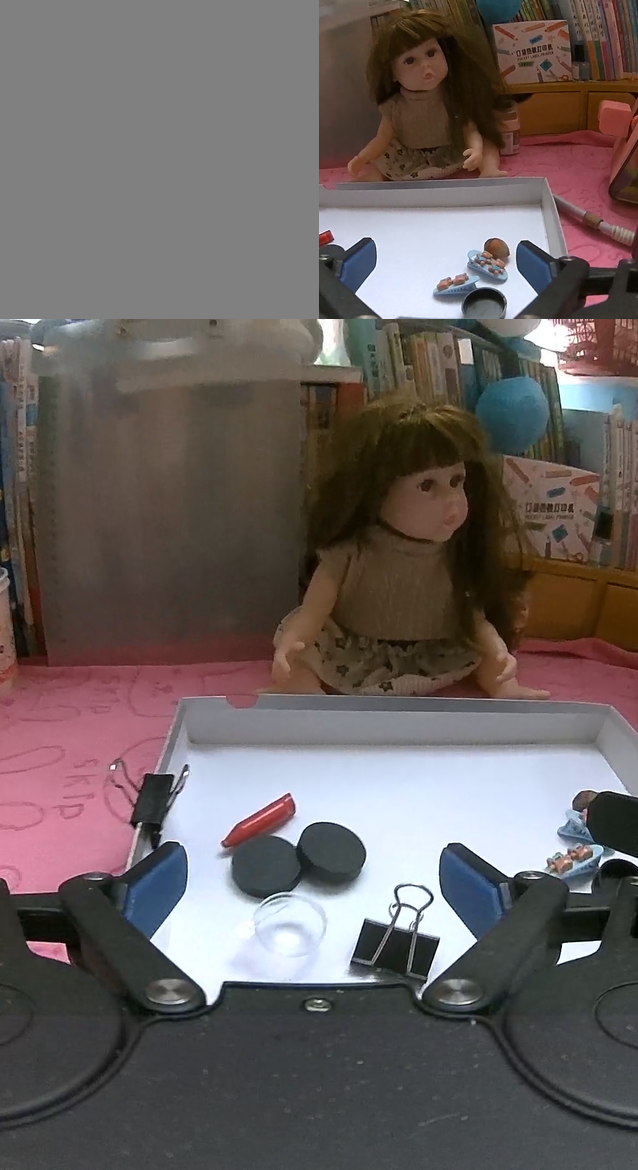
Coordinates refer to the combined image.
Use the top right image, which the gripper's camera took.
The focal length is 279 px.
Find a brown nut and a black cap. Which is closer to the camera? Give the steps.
Brown nut: at (497, 247), depth ≈ 23.4 cm
Black cap: at (484, 306), depth ≈ 19.6 cm
Comparison: 19.6 < 23.4
Closer to the camera: black cap
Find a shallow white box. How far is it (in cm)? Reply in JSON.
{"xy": [551, 207], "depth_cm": 24.8}
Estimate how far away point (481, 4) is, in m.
0.362
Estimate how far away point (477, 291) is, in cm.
20.3
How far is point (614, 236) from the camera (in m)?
0.225
